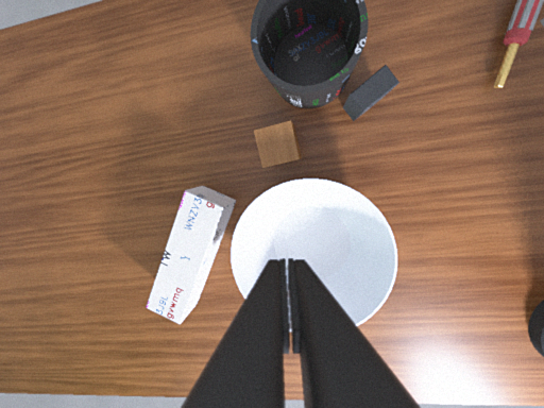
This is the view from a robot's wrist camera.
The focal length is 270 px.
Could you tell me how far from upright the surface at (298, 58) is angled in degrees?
90°
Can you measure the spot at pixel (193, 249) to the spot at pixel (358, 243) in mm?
172 millimeters
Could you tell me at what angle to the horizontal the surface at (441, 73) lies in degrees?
0°
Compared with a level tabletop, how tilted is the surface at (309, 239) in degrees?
0°
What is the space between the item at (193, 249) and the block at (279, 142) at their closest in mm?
54 millimeters
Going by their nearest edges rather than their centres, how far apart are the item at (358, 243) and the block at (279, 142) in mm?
21 millimeters
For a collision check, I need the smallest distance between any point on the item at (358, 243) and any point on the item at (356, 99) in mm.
60 millimeters
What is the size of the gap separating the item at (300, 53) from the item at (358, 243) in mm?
67 millimeters
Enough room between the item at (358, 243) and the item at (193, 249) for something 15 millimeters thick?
Yes
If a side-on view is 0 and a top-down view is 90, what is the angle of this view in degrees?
76°
